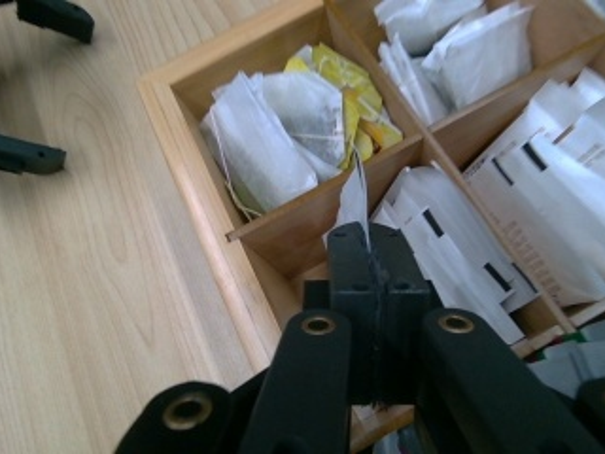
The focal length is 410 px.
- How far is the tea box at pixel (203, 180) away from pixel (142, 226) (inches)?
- 4 in
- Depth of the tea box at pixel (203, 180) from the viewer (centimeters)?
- 14 cm
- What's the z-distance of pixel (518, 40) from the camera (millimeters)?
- 153 mm
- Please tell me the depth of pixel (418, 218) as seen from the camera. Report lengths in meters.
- 0.13 m
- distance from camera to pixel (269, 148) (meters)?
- 0.15 m
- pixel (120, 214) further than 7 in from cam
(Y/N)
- Y
